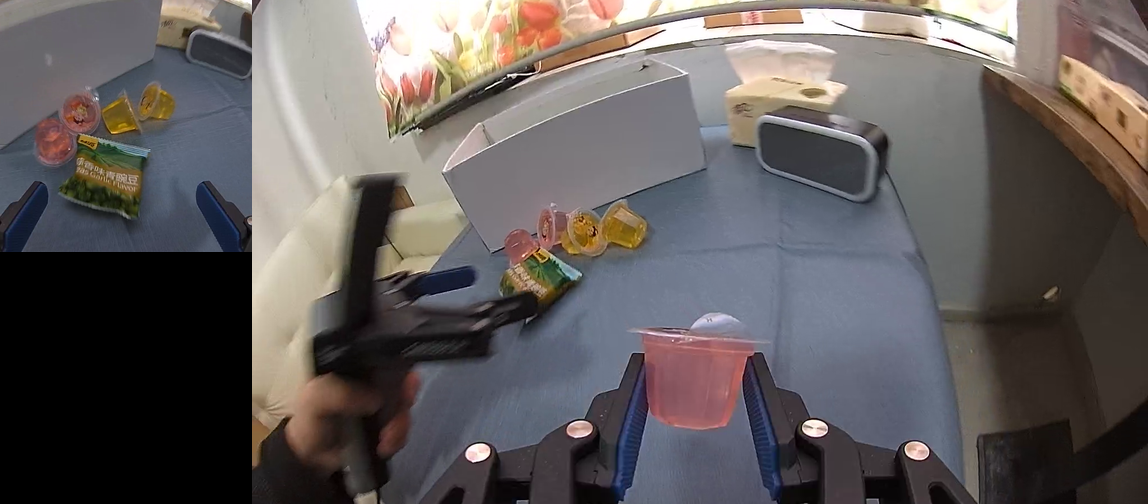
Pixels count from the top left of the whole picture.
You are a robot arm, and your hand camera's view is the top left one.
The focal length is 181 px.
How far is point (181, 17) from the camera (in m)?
0.29
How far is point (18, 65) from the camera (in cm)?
13.6
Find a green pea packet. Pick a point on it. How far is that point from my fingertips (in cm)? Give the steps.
Where the fingertips would meet: pixel (123, 177), depth ≈ 13.1 cm
Green pea packet: pixel (107, 181), depth ≈ 13.7 cm
Forward = object depth - fingertip depth = 13.7 - 13.1 = 0.6 cm
Right of the fingertips ≈ -1.2 cm
Down from the fingertips ≈ 0.6 cm
Straight-line distance = sqrt(forward^2 + right^2 + down^2) = sqrt(0.6^2 + (-1.2)^2 + 0.6^2) = 1.5 cm
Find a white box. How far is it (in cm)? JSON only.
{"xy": [56, 51], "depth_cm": 15.9}
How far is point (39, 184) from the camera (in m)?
0.10
